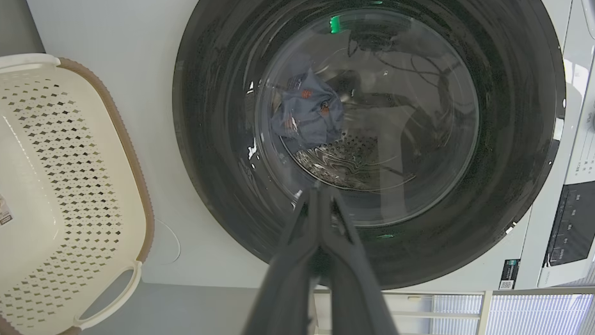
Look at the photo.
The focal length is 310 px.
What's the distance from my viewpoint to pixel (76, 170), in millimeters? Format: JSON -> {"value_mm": 455}
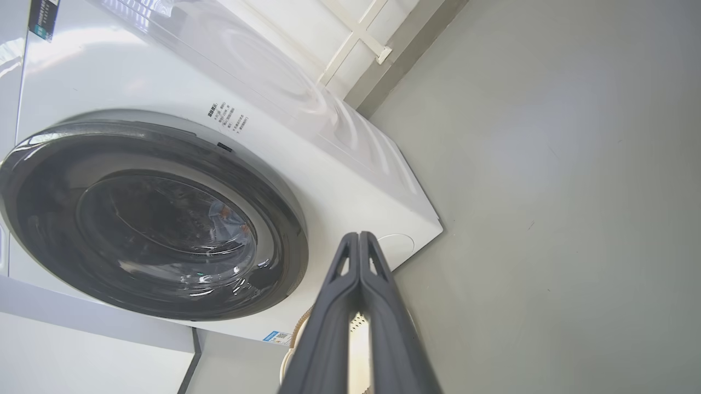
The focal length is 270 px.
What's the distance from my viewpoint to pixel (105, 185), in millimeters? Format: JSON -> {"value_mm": 402}
